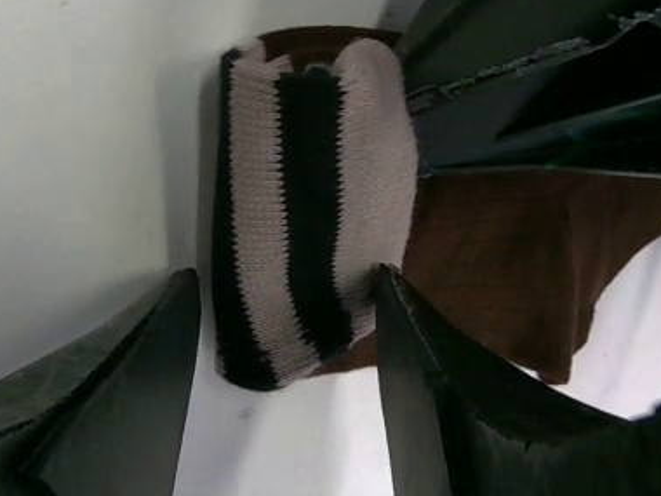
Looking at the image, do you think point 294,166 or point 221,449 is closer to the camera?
point 294,166

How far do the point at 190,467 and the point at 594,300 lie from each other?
0.446 ft

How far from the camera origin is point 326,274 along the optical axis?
136 mm

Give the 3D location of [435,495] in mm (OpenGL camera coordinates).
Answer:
(12, -28, -79)

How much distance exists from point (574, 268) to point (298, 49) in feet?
0.363

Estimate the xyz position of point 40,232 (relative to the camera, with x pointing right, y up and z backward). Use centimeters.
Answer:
(-5.5, 0.3, -12.9)

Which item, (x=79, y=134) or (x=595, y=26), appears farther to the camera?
(x=79, y=134)

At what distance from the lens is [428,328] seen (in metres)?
0.108

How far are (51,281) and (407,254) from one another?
85mm

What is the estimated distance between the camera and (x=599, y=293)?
8.89 inches

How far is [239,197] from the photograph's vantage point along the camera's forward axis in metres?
0.130

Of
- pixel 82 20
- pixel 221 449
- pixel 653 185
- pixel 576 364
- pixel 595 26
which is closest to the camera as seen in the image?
pixel 595 26

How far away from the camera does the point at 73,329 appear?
0.458ft

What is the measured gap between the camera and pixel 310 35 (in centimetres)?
14.2

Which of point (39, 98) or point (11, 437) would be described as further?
point (39, 98)

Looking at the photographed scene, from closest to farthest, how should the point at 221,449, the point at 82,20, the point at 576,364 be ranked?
the point at 82,20
the point at 221,449
the point at 576,364

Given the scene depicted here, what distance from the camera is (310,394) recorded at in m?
0.182

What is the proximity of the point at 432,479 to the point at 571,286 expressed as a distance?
13.2 centimetres

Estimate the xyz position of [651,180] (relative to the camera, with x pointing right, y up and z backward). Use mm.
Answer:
(101, 22, -217)

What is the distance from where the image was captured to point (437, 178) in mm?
172

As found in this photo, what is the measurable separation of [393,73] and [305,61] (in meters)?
0.018

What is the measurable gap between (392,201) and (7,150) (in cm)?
7.3

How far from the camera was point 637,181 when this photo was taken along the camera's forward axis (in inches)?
8.41
